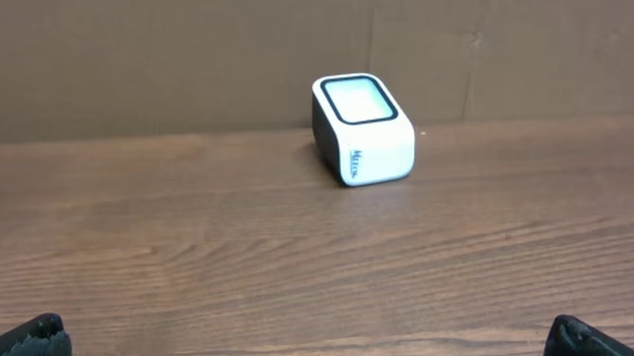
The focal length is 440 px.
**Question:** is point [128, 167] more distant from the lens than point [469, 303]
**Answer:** Yes.

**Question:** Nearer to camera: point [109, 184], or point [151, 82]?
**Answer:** I'd say point [109, 184].

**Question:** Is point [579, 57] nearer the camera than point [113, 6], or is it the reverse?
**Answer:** The nearer one is point [113, 6].

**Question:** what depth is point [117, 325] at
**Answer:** It's 31.0 cm away.

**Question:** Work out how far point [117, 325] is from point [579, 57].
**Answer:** Best guess: 67.0 cm.

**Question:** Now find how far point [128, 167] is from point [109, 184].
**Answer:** About 3.9 cm apart.

